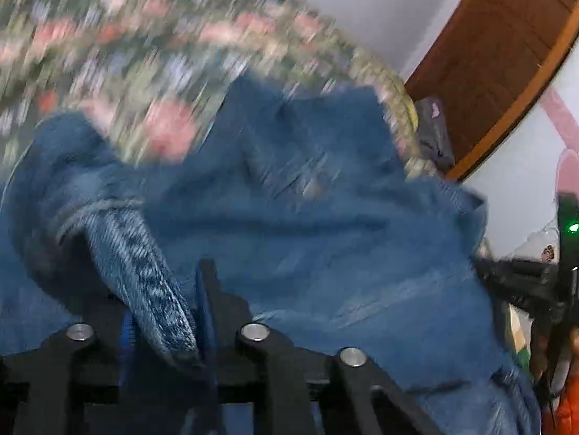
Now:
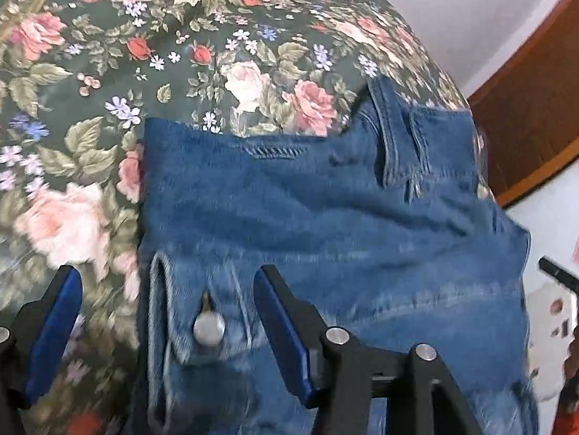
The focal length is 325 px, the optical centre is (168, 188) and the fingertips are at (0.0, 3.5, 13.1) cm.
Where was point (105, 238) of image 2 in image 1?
out of view
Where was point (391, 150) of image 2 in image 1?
[262, 155]
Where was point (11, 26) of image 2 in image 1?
out of view
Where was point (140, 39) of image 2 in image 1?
out of view
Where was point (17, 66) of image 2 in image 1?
out of view
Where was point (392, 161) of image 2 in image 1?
[266, 167]
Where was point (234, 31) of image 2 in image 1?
[80, 72]
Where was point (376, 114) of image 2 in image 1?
[237, 120]
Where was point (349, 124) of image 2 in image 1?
[205, 138]
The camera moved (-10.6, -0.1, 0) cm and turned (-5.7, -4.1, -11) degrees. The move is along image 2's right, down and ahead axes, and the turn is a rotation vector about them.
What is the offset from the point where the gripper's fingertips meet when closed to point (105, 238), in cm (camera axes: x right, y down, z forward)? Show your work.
Same point in image 1: out of view, so can't triangulate
Estimated depth ≈ 19.3 cm
Right of the camera = (x − centre x) × depth ÷ focal length = (105 − 168) × 19.3 ÷ 325 = -3.7 cm
Down from the camera = (y − centre y) × depth ÷ focal length = (238 − 188) × 19.3 ÷ 325 = 3.0 cm
From the fingertips = (right, down, depth) − fingertips = (-3.7, 3.0, 19.3) − (0.0, 3.5, 13.1) = (-3.7, -0.5, 6.2) cm
If I closed now, would that point be between the fingertips? no
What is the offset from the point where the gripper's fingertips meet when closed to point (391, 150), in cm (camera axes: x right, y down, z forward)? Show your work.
Same point in image 1: (262, 155)
Lens distortion: too large to triangulate
Estimated depth ≈ 24.2 cm
Right of the camera ≈ 20.1 cm
Down from the camera ≈ -3.4 cm
From the fingertips = (right, down, depth) − fingertips = (20.1, -3.4, 24.2) − (0.0, 3.5, 13.1) = (20.1, -6.9, 11.1) cm
If I closed now, would that point be between the fingertips? no
